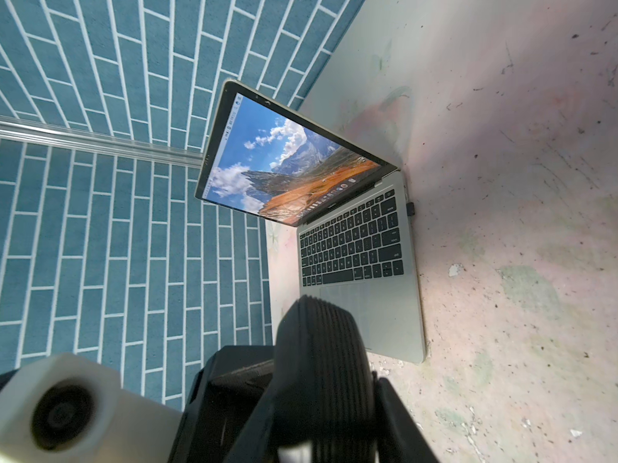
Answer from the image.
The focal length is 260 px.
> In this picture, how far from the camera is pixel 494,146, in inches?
9.0 in
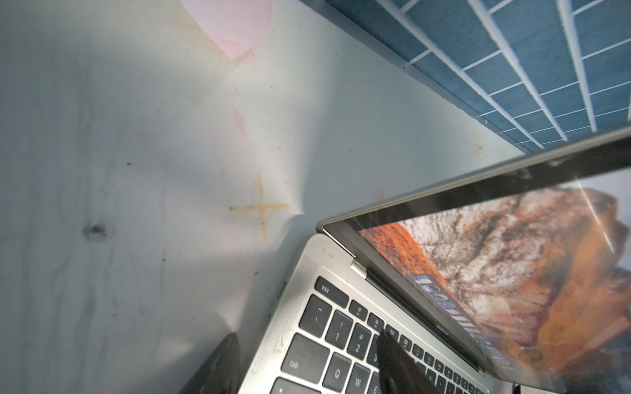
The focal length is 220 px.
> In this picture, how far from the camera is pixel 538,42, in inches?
8.6 in
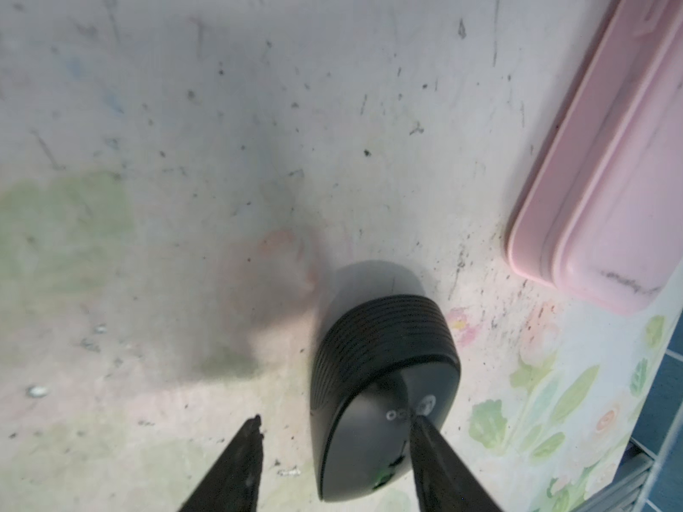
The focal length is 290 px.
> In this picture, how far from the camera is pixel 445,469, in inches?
2.7 in
